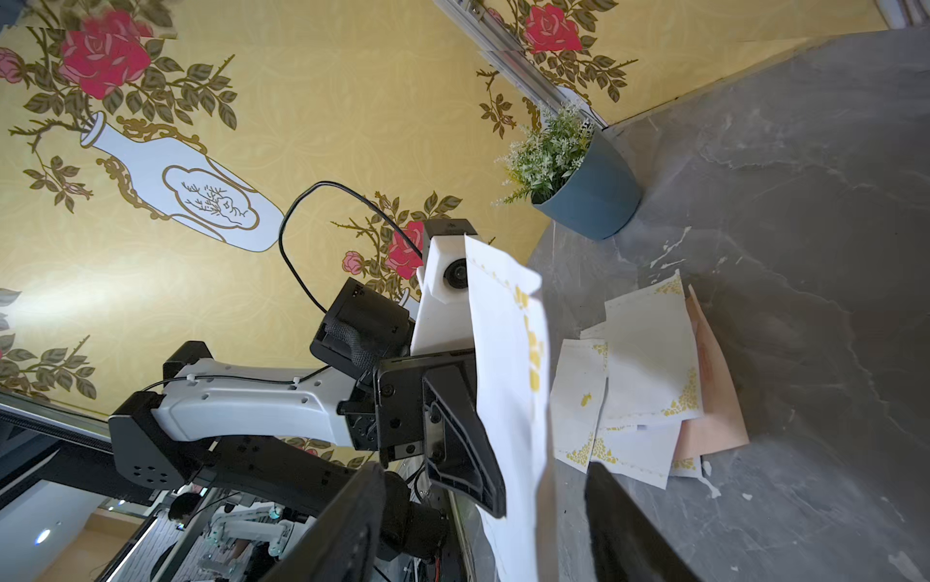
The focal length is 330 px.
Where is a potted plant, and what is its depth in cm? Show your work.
Location: (566, 168)
Opposite edges: (525, 139), (611, 234)
Span in the image = sqrt((611 - 525)^2 + (234 - 139)^2) = 128 px
True span ≈ 18.7 cm
Depth = focal length * true span / span in the image = 330 * 18.7 / 128 = 48.2 cm
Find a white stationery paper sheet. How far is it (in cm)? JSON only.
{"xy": [579, 382], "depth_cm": 42.5}
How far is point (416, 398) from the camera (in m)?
0.189
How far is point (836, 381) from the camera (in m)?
0.228
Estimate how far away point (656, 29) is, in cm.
47.9
